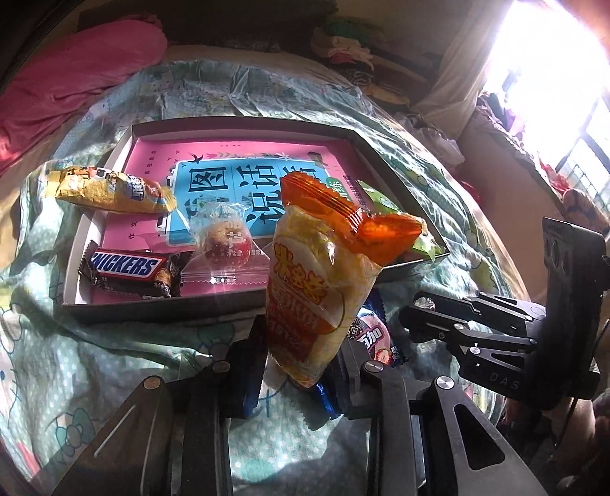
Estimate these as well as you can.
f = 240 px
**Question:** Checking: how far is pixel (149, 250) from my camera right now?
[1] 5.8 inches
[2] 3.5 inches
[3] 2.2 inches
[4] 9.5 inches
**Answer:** 1

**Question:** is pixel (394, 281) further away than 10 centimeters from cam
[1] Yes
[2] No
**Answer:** 1

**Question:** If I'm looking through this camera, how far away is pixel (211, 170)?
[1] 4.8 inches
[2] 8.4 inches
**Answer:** 2

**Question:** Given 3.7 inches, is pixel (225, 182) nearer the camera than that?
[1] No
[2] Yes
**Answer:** 1

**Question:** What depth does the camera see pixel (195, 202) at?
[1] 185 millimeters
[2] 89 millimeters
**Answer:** 1

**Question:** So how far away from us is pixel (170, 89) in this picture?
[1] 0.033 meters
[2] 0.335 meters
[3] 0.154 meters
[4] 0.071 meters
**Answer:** 2

